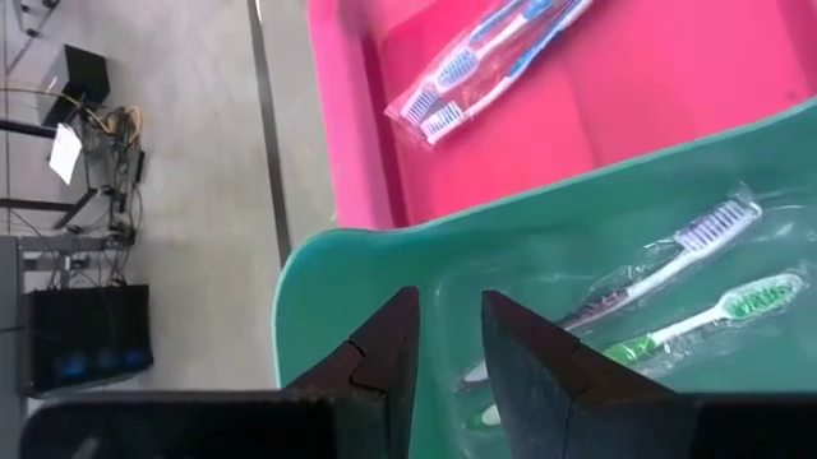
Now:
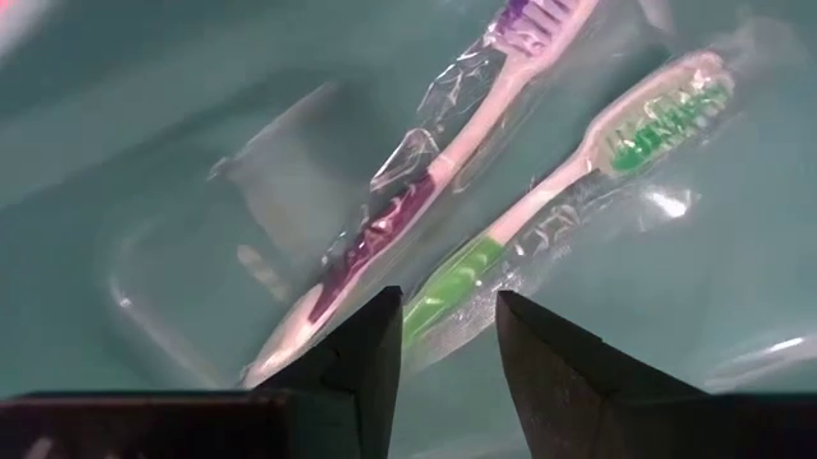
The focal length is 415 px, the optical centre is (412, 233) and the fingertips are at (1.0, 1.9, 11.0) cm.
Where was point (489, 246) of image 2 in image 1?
[647, 341]
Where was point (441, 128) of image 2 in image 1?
[640, 269]
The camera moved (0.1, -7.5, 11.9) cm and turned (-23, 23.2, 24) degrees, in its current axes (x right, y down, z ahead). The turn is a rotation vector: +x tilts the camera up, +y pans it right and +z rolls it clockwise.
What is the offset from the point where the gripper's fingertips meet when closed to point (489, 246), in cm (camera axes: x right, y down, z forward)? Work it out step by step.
Match in image 1: (647, 341)
Lens distortion: small
Corrected for the turn = (647, 341) rotated by (23, -23.2, -24) degrees = (449, 111)
Disparity in y = 111 - 246 = -135 px
Pixels from centre = 111 - 233 = -122 px
Depth = (focal length × move down - pixels from centre × move ahead) / disparity = (415 × (-7.5) - (-122) × 11.9) / (-135) = (-3112.5 - (-1451.8)) / (-135) = -1660.7 / (-135) = 12.3 cm
Right of the camera = (x - centre x) × depth / focal length = (489 - 412) × 12.3 / 415 = 2.3 cm
Down from the camera = (y - centre y) × depth / focal length = (246 - 233) × 12.3 / 415 = 0.4 cm
From the fingertips = (right, down, depth) - fingertips = (2.3, 0.4, 12.3) - (1.0, 1.9, 11.0) = (1.3, -1.5, 1.3) cm
Is that point where the fingertips would close? no
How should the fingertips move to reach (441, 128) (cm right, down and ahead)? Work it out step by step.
Match in image 1: (640, 269)
Lens distortion: small
Corrected for the turn = (640, 269) rotated by (23, -23.2, -24) degrees = (426, 46)
Disparity in y = 46 - 128 = -82 px
Pixels from centre = 46 - 233 = -187 px
Depth = (focal length × move down - pixels from centre × move ahead) / disparity = (415 × (-7.5) - (-187) × 11.9) / (-82) = (-3112.5 - (-2225.3)) / (-82) = -887.2 / (-82) = 10.8 cm
Right of the camera = (x - centre x) × depth / focal length = (441 - 412) × 10.8 / 415 = 0.8 cm
Down from the camera = (y - centre y) × depth / focal length = (128 - 233) × 10.8 / 415 = -2.7 cm
From the fingertips = (right, down, depth) - fingertips = (0.8, -2.7, 10.8) - (1.0, 1.9, 11.0) = (-0.2, -4.6, -0.2) cm
Is that point where the fingertips would close? no
